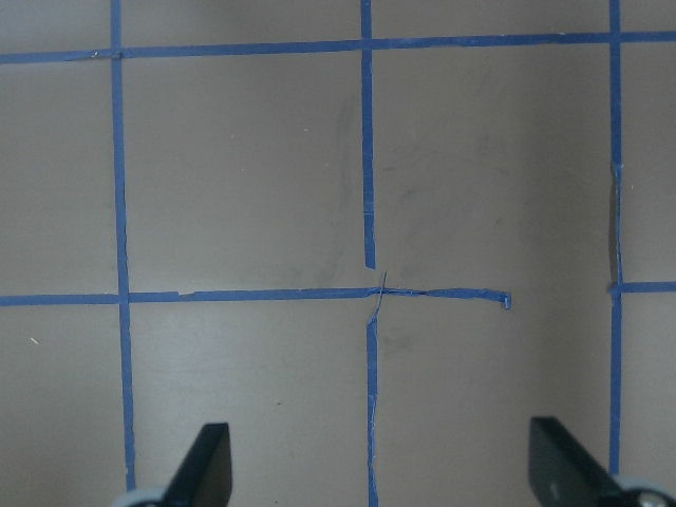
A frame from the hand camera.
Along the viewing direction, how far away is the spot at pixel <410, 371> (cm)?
I'd estimate 48.2 centimetres.

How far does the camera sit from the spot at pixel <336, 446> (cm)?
The depth is 48.8 centimetres.

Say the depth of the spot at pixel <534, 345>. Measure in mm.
It's roughly 478 millimetres from the lens.

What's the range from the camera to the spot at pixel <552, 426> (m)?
0.138 metres or so.

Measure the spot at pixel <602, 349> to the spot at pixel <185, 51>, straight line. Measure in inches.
roughly 19.6 inches

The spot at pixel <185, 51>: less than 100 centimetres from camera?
Yes.

